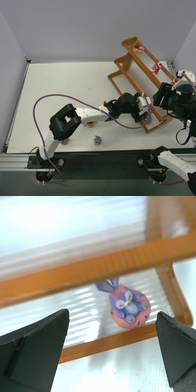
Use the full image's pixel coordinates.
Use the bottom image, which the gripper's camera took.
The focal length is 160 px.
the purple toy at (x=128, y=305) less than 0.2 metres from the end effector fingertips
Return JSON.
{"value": true}
